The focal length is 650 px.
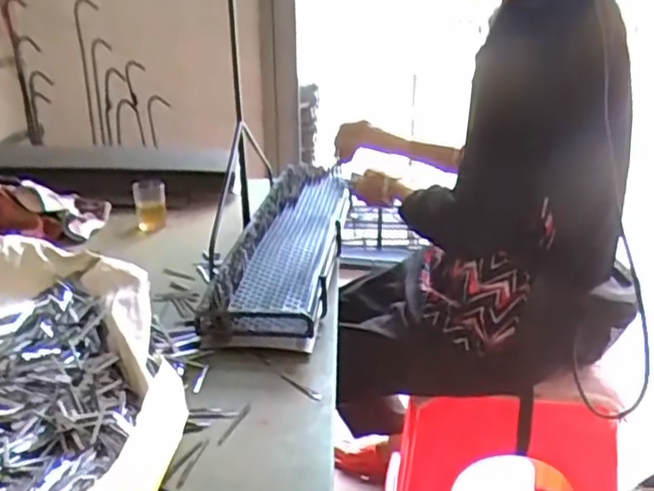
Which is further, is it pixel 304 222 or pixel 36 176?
pixel 36 176

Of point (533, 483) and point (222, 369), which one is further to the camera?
point (533, 483)

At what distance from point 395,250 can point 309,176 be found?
1.608 metres

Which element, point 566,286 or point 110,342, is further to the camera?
point 566,286

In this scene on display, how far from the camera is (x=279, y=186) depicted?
1.246m

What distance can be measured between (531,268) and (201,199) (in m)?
0.933

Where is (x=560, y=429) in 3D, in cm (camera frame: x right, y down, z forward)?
(35.2, 27.6, 97.1)

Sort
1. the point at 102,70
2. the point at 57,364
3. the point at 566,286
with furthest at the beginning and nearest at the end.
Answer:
the point at 102,70, the point at 566,286, the point at 57,364

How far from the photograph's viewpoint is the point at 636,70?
1331mm

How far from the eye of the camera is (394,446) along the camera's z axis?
1498mm

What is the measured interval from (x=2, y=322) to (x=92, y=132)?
1.260 metres

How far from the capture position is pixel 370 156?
1.297 meters

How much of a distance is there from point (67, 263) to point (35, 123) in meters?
1.220

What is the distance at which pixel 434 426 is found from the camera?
0.972 meters

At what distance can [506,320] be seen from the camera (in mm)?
892

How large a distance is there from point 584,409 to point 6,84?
1.854 meters

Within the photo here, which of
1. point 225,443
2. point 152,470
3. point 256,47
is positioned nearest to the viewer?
point 152,470

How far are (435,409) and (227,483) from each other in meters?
0.436

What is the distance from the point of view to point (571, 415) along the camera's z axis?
966 mm

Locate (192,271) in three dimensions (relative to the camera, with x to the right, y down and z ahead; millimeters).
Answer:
(-227, 44, 1090)

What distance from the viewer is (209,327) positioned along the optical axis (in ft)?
2.755

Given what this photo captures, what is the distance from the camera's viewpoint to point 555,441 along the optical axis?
98.2 centimetres

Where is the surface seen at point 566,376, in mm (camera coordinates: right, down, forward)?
(369, 203, 998)
